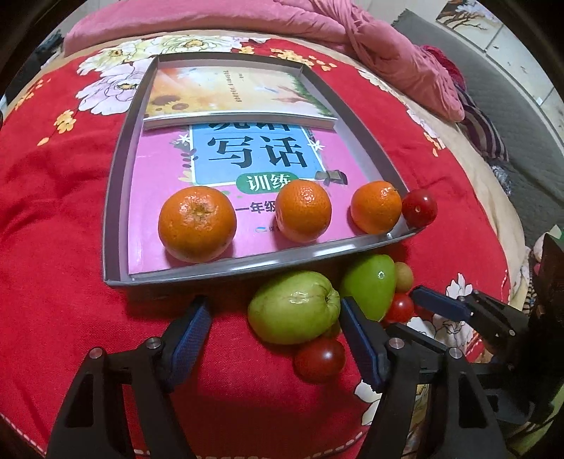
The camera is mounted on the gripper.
**Question:** What is the true 3D distance from the yellowish sunflower book at column 225, row 92 to the shallow grey cardboard tray at column 116, row 197 (centimeters)? Just the number.
**Answer:** 16.7

**Question:** Distance of the yellowish sunflower book at column 225, row 92 from the lens (centimeters)? Just the number.
**Answer:** 19.0

**Question:** How far does the camera sit from the biggest mandarin at column 196, row 223 (centimeters)? Just the number.
**Answer:** 9.5

**Question:** Check: the shallow grey cardboard tray at column 116, row 197 nearer than 20 centimeters to camera? Return a boolean.
**Answer:** True

**Question:** Less than 26 centimeters from the camera: is that where the surface at column 126, row 153 is? Return a boolean.
**Answer:** True

**Question:** Tell me the distance from the camera to the surface at column 325, row 202. Use centimeters. Just the number.
**Answer:** 12.2

**Question:** Now find how far the pale green guava-like fruit at column 294, row 311 is from the biggest mandarin at column 196, row 223. Use centimeters. Just the number.
**Answer:** 6.1

**Question:** Between the pale green guava-like fruit at column 294, row 311 and the surface at column 375, row 159, which is further from where the shot was taken?
**Answer:** surface at column 375, row 159

